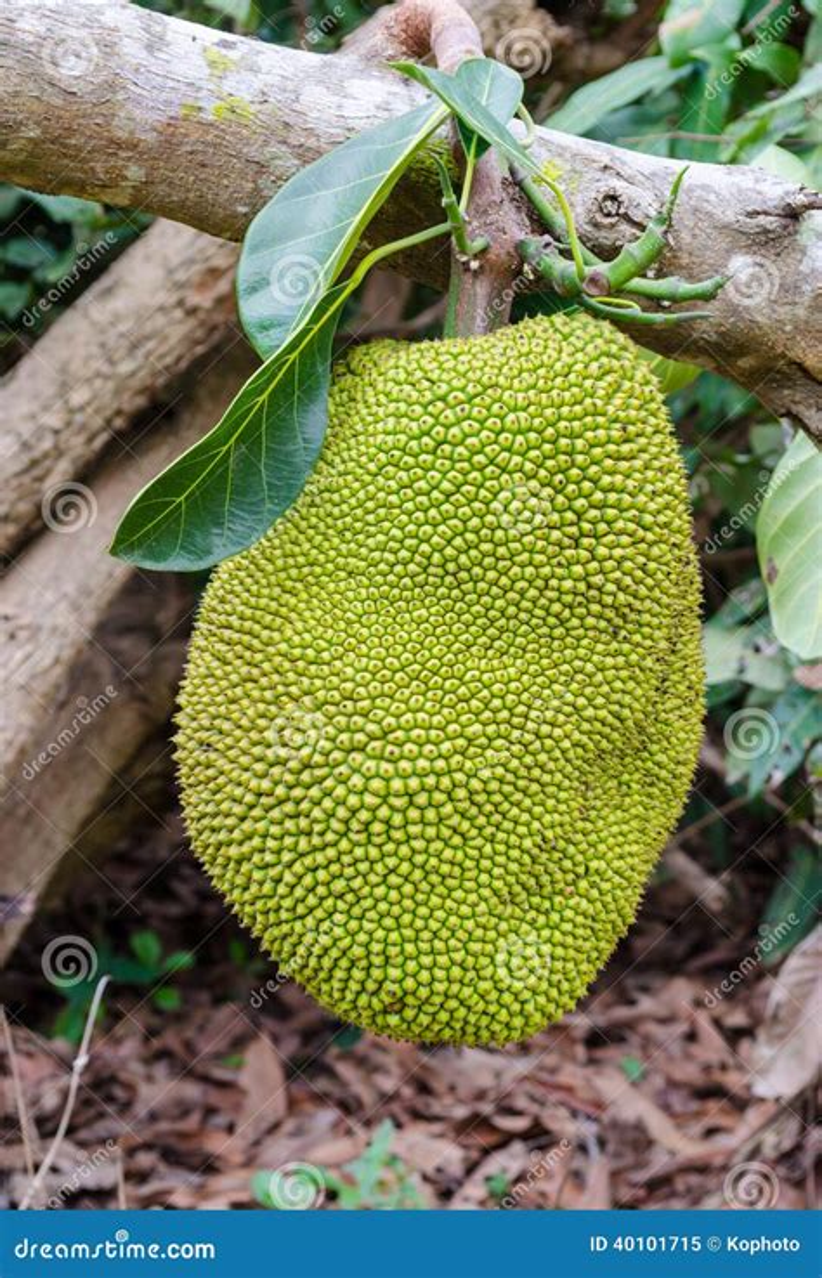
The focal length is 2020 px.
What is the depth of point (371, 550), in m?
1.012
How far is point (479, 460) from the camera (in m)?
0.998
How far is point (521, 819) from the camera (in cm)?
100.3
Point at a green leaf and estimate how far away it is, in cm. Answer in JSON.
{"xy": [240, 458], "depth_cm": 100.9}
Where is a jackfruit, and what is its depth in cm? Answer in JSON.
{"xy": [455, 684], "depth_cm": 99.6}
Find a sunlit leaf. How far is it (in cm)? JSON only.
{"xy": [321, 224], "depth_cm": 101.3}
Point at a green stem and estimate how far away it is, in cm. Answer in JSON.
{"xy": [557, 219], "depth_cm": 105.2}
